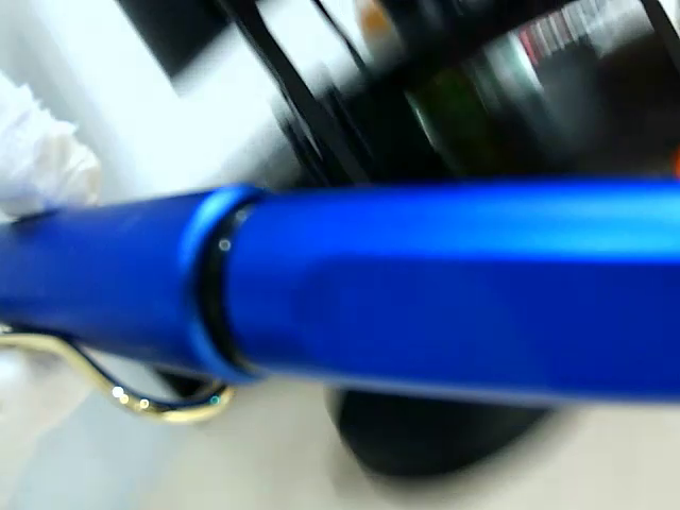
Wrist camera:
> Please report the distance between the lens and the surface at (68, 75). Give it in centimetres. A rough figure will do.
34 cm
> Compute the depth of the surface at (94, 84) in camera coordinates. Give it in centimetres. A rough figure will do.
35 cm
> I'd like to know the distance between the surface at (94, 84) and the surface at (68, 75). Give it in centimetres. A rough figure will do.
2 cm
> How far does the camera sit from the surface at (61, 56), in centimetres? A rough figure will do.
33 cm
> Distance of the surface at (100, 124) relative to the surface at (61, 56), in centimetres? A rough figure will do.
6 cm
> Estimate how far from the lens the surface at (100, 124) is. Give it in centimetres. A rough figure will do.
36 cm
